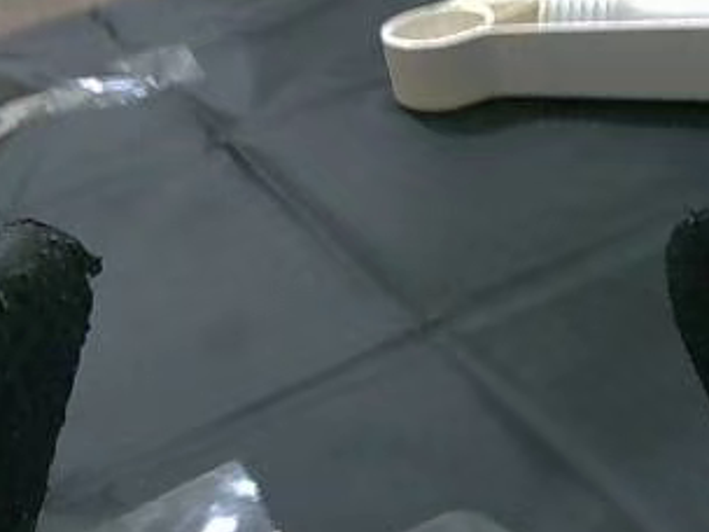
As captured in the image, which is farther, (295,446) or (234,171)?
(234,171)

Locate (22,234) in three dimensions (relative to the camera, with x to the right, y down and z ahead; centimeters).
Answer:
(-3.2, -0.3, 9.1)

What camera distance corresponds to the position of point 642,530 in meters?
0.23

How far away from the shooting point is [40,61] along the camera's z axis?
650 mm

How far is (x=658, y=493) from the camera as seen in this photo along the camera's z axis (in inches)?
9.40

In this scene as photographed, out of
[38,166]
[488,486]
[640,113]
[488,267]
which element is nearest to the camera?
[488,486]

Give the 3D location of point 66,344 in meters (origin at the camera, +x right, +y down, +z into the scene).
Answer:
(-0.028, 0.008, 0.095)

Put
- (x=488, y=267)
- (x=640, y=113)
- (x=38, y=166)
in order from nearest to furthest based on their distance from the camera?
1. (x=488, y=267)
2. (x=640, y=113)
3. (x=38, y=166)

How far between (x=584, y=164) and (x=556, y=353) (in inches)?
4.68

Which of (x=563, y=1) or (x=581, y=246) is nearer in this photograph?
(x=581, y=246)

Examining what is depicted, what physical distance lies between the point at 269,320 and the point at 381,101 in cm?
18.0

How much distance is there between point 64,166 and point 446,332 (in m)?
0.25

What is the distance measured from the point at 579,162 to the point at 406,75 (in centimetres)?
10.8

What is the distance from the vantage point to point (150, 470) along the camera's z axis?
0.28 metres

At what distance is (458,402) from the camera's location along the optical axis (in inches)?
10.99

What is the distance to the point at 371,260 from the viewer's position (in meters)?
0.35

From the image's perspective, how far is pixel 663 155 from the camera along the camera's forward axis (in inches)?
14.92

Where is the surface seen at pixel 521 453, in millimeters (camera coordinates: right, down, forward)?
(43, 49, 258)

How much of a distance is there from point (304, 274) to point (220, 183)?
0.314 ft

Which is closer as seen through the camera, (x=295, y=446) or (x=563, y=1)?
(x=295, y=446)

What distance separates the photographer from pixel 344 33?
0.57m

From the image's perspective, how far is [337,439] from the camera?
0.27 metres
